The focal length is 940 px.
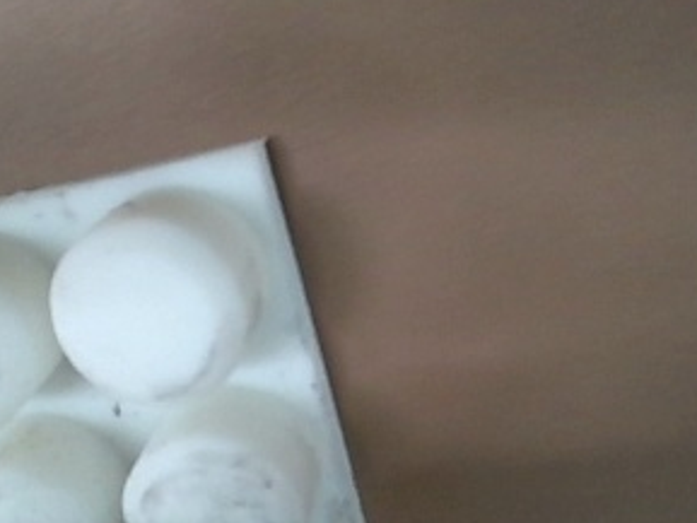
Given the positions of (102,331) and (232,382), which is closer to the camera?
(102,331)

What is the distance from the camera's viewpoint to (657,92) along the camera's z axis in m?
0.128

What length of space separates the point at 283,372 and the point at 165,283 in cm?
3.1

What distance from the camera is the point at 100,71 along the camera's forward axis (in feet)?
0.438

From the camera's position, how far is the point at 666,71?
0.416 ft

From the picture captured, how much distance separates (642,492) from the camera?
148 mm

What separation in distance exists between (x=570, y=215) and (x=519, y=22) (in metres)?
0.028

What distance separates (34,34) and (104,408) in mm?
57

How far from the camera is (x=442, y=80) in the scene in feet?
0.426

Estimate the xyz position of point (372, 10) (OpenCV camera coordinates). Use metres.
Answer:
(0.003, -0.034, 0.128)

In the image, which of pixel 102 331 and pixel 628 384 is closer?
pixel 102 331

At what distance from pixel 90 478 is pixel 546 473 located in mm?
71

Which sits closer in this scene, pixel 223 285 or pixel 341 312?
pixel 223 285

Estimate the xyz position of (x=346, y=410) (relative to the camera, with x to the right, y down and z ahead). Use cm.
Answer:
(-0.1, 2.4, 14.9)

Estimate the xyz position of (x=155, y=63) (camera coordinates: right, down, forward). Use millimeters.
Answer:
(-28, -28, 132)

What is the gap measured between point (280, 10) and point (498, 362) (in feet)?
0.199

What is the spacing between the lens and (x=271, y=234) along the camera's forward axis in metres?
0.136

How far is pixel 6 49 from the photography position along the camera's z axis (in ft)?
0.439

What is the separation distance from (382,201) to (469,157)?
1.4 centimetres

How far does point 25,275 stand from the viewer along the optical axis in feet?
0.434

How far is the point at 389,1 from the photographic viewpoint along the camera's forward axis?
12.7cm
